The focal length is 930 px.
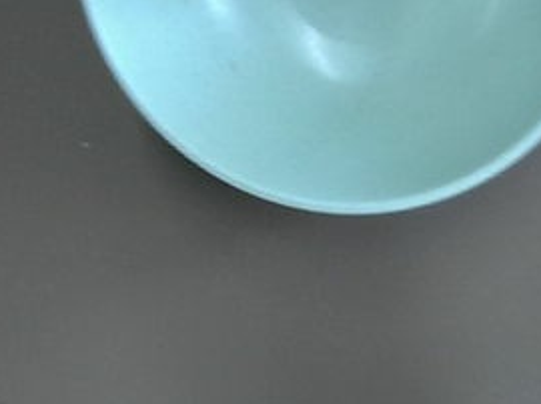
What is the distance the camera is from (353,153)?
26.1 centimetres

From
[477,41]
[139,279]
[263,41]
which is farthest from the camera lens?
[139,279]

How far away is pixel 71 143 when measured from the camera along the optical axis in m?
0.310

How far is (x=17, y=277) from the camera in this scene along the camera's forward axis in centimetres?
32.4

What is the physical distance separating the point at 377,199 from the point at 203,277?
0.090 m

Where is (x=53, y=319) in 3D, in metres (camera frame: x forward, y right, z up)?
(0.325, -0.074, -0.040)

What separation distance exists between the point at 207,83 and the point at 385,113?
0.052 meters

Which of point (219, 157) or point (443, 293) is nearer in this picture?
point (219, 157)

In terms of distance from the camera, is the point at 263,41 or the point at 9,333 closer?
the point at 263,41

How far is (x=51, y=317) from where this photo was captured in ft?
1.065

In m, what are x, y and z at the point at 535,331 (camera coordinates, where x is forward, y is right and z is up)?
(0.289, 0.085, -0.041)

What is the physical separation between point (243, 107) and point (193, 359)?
0.314ft

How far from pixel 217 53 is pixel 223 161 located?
44 millimetres

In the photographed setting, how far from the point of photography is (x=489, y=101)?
0.250 m

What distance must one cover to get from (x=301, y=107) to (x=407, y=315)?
0.254 feet

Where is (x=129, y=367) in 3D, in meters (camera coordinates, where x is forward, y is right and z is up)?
(0.322, -0.048, -0.057)

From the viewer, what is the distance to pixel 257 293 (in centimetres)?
30.7

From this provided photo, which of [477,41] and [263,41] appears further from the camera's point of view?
[263,41]

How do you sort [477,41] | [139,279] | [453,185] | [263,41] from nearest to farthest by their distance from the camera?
[453,185], [477,41], [263,41], [139,279]

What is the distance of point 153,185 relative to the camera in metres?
0.307

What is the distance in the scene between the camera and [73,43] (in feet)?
0.995

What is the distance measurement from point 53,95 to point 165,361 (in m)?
0.096

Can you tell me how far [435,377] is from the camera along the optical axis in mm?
300
